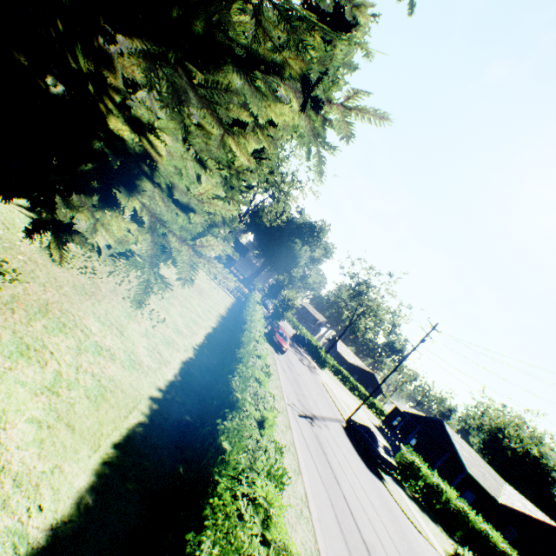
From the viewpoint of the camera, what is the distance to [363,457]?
18.6 metres

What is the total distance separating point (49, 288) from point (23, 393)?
10.8ft

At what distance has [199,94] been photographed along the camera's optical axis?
404cm

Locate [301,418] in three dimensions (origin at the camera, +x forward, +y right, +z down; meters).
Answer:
(14.52, 1.20, 7.33)

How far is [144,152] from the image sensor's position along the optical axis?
3.61 metres

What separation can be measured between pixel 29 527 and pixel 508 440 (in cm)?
7864

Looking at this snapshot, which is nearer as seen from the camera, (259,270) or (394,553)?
(394,553)

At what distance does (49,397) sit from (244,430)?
3.15 meters

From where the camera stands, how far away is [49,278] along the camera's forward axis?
6.97 metres

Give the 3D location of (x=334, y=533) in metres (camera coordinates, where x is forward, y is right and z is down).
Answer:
(7.96, 1.63, 7.33)

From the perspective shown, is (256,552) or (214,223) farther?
(214,223)

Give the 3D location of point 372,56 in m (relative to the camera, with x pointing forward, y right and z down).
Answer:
(3.53, 1.20, -2.81)

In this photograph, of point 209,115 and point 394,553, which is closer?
point 209,115

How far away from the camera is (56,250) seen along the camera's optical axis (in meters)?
3.59

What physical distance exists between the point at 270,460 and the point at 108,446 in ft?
8.83

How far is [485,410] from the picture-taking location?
54.5m

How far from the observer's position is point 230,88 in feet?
13.4

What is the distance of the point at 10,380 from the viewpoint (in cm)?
416

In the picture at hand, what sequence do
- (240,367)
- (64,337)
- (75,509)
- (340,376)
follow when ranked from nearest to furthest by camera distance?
(75,509) → (64,337) → (240,367) → (340,376)

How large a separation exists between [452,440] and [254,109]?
3597cm

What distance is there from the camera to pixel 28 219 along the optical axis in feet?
28.1

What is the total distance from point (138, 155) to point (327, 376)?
45516mm

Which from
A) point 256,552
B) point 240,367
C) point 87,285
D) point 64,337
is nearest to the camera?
point 256,552
